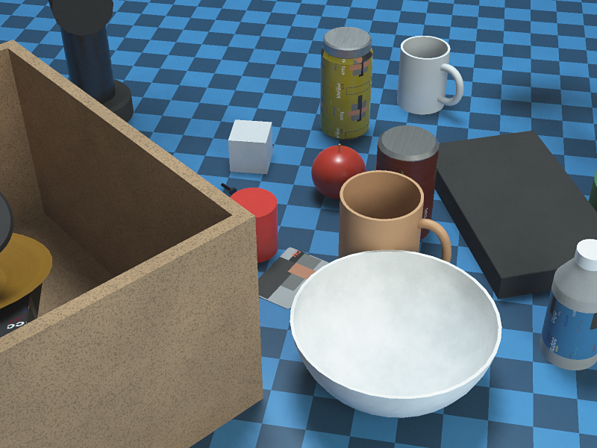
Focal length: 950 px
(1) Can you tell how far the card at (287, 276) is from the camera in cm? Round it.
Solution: 103 centimeters
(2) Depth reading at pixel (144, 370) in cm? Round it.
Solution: 76 centimeters
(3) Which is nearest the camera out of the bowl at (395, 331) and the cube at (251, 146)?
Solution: the bowl
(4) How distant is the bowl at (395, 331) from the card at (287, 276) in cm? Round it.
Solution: 14 centimeters
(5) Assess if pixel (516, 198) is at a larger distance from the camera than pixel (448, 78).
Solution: no
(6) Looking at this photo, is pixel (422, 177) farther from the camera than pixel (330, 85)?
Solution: no
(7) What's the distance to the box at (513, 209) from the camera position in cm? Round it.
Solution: 107 centimeters
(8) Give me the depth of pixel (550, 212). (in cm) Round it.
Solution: 107 centimeters
